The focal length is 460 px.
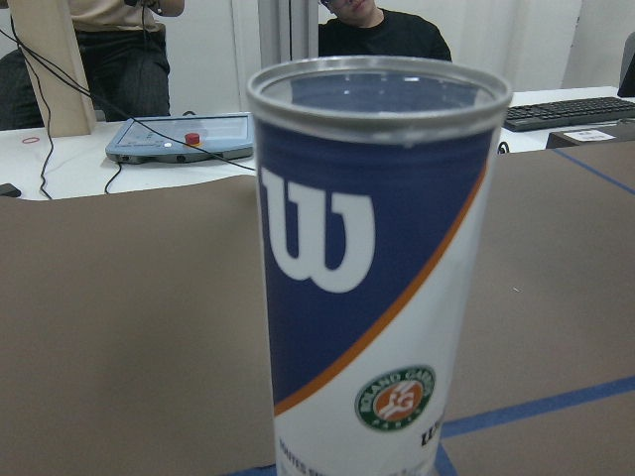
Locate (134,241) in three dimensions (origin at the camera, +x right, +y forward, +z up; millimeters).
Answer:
(-186, 467, -2)

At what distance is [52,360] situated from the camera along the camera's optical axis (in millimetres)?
329

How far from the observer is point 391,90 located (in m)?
0.170

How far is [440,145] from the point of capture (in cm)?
10.8

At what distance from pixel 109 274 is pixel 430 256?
0.368m

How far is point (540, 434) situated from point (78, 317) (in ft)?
1.123

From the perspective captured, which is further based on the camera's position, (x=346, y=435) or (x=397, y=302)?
(x=346, y=435)

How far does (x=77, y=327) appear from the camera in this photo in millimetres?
358

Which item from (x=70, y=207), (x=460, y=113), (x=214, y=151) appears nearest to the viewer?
(x=460, y=113)

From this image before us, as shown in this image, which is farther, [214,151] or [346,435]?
[214,151]

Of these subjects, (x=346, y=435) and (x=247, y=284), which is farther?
(x=247, y=284)

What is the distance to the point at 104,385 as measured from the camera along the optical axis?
1.015 feet

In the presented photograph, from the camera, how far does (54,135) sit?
1.064 metres

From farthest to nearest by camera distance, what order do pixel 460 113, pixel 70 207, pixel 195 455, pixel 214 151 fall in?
pixel 214 151 → pixel 70 207 → pixel 195 455 → pixel 460 113

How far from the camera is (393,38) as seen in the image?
150.7 centimetres

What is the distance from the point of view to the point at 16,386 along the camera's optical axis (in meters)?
0.309

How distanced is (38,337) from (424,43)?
1.485 metres

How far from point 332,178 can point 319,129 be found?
0.041 feet

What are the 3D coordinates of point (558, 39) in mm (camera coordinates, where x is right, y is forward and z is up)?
(1065, 2032, 890)

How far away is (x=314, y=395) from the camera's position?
6.19 inches

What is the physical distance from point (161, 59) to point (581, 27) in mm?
1725

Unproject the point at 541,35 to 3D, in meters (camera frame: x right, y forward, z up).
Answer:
(1.030, 2.114, 0.944)

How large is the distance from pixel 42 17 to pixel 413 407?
1129mm
